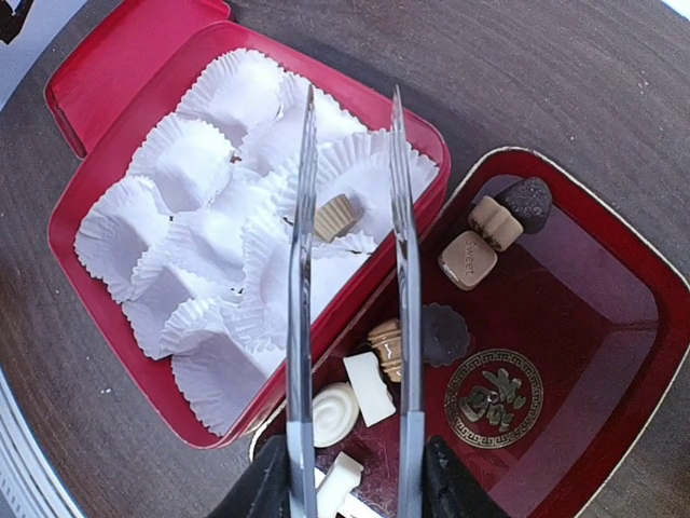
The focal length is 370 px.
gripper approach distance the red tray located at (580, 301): 9 cm
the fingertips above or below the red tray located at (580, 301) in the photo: Below
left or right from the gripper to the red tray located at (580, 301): Right
